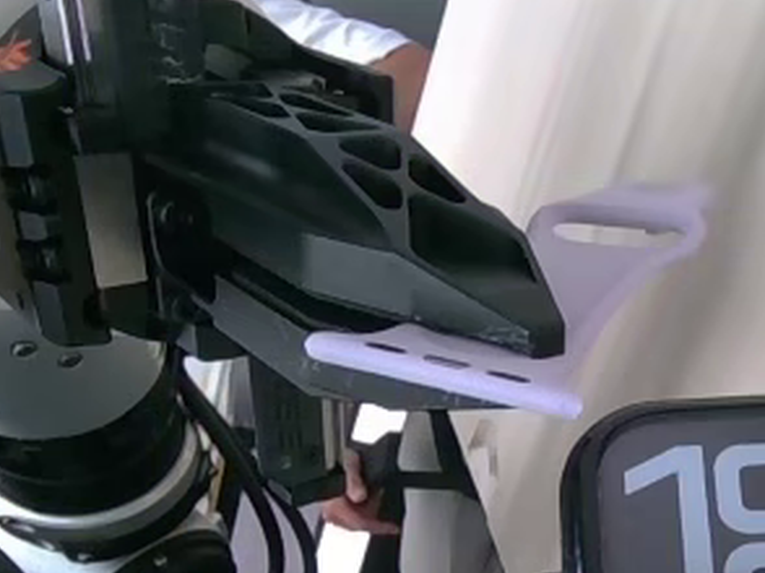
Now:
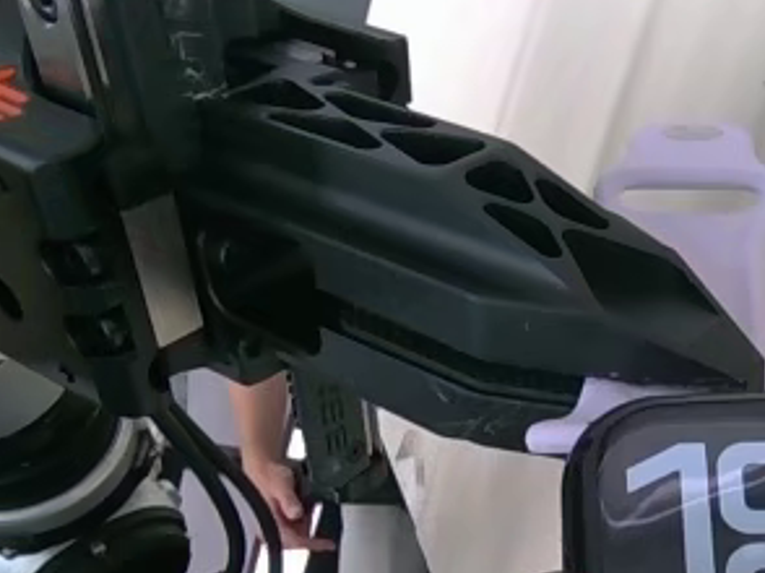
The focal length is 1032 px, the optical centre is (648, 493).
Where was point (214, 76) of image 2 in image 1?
moved
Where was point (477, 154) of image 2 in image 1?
moved
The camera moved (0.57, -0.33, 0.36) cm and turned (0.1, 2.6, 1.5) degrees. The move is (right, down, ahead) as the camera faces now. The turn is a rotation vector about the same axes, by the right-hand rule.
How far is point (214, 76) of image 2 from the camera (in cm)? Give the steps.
Same point in image 1: it moved, so can't triangulate
Depth ~ 12.3 cm
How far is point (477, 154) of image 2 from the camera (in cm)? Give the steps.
Same point in image 1: it moved, so can't triangulate
Depth ~ 11.5 cm
